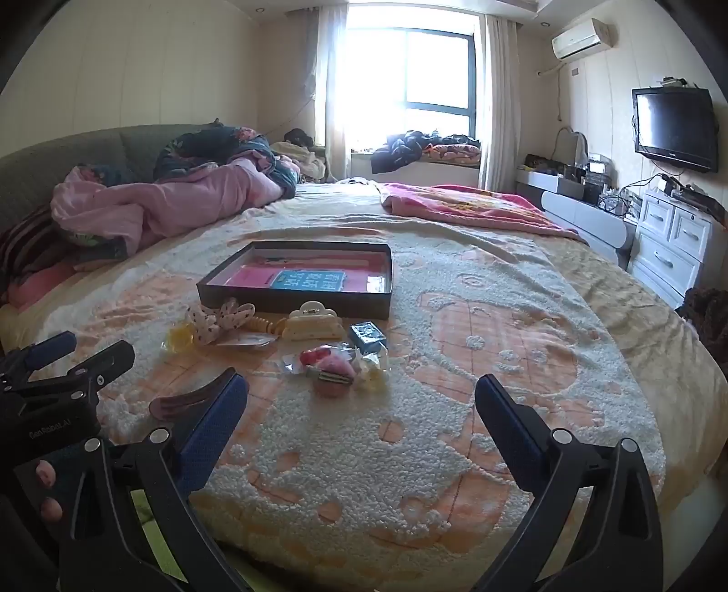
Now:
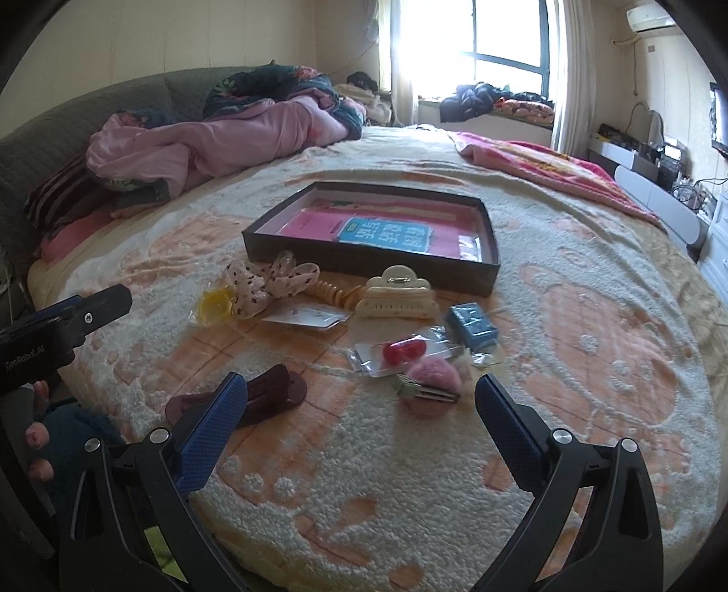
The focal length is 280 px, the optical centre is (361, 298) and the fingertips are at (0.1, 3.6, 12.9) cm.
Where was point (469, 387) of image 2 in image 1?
[361, 376]
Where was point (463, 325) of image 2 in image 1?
[359, 337]
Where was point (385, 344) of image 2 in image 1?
[301, 352]
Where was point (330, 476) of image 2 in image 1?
[267, 439]
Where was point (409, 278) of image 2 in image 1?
[319, 308]
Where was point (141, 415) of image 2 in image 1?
[126, 420]
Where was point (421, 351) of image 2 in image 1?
[326, 355]
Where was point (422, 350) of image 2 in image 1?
[327, 354]
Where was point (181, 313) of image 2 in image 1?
[153, 346]
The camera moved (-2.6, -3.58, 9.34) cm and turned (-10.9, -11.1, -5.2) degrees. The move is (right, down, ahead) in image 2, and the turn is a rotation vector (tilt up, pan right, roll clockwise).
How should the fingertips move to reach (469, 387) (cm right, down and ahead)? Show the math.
Match in image 1: (361, 376)
Lens distortion: too large to triangulate
Depth by eye ≈ 17.9 cm
Right of the camera ≈ 7.6 cm
Down from the camera ≈ 6.2 cm
From the fingertips = (right, down, depth) − fingertips = (7.6, 6.2, 17.9) − (0.1, 3.6, 12.9) = (7.5, 2.6, 5.0) cm
If I closed now, would that point be between the fingertips? no
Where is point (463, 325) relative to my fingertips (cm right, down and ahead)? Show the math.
Match in image 1: (359, 337)
Lens distortion: too large to triangulate
Depth by eye ≈ 21.4 cm
Right of the camera ≈ 8.3 cm
Down from the camera ≈ 2.2 cm
From the fingertips = (right, down, depth) − fingertips = (8.3, 2.2, 21.4) − (0.1, 3.6, 12.9) = (8.2, -1.4, 8.5) cm
If I closed now, would that point be between the fingertips? no
